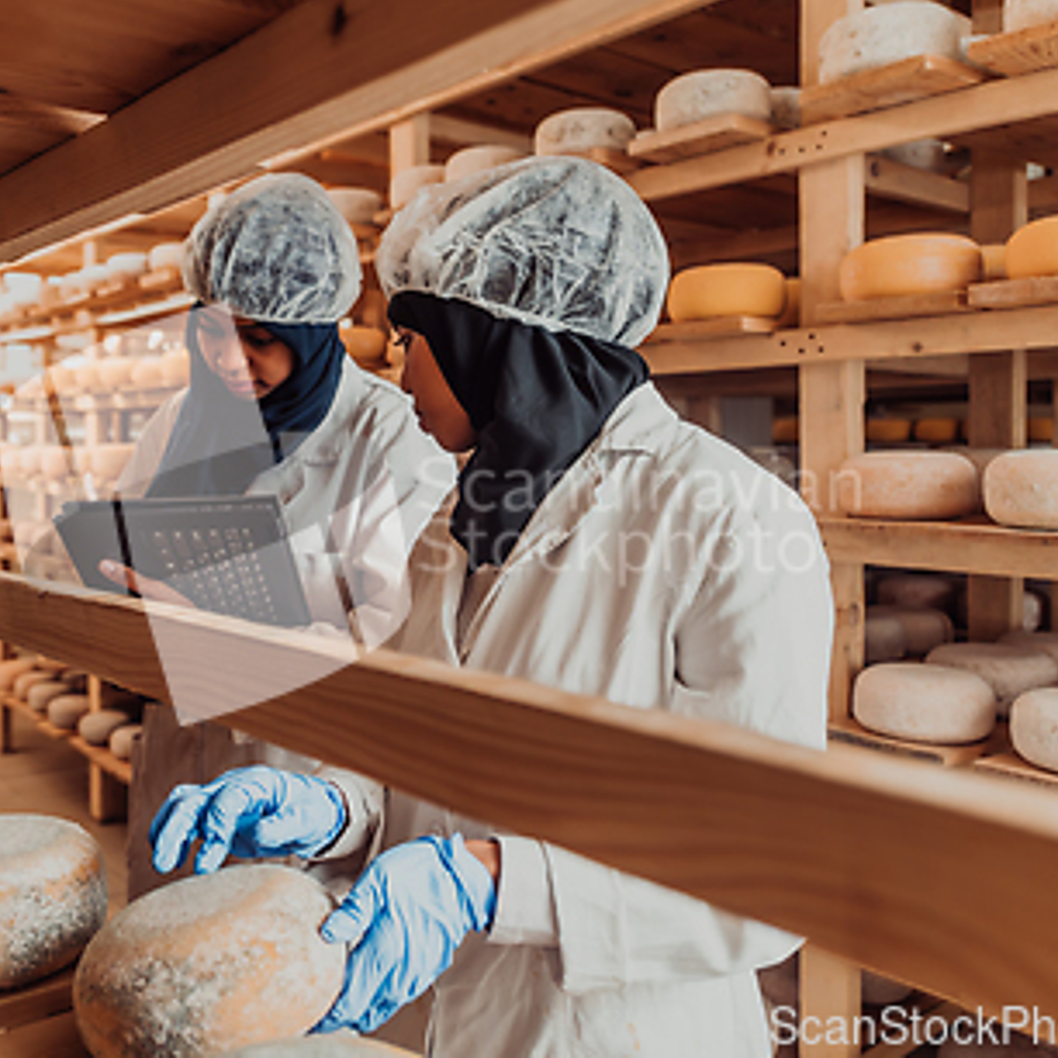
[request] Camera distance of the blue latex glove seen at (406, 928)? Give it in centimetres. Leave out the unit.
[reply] 91.6
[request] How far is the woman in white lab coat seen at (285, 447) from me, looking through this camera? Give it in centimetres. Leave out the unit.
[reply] 168.1
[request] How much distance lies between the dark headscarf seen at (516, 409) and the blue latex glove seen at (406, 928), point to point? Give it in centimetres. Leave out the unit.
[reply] 47.9
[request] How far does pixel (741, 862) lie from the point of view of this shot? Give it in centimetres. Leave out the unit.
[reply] 48.3
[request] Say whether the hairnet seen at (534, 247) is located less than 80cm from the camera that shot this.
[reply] no
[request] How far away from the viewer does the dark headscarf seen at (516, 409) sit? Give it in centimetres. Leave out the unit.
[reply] 118.3
